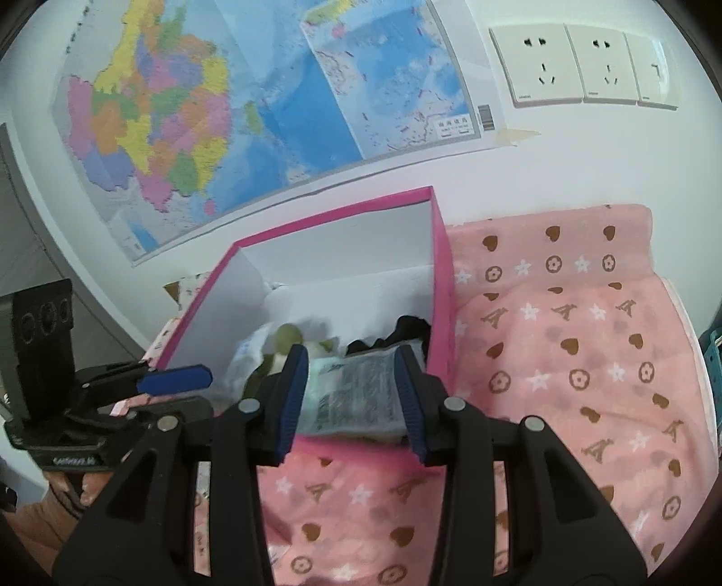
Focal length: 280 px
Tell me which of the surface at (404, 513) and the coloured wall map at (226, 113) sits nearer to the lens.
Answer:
The surface at (404, 513)
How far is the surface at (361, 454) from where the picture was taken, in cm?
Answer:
13.1 cm
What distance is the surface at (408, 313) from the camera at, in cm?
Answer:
29.8 cm
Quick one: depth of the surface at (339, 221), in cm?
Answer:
32.0 cm
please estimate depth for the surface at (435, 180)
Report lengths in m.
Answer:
0.286 m
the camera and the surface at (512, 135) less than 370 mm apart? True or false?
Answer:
True
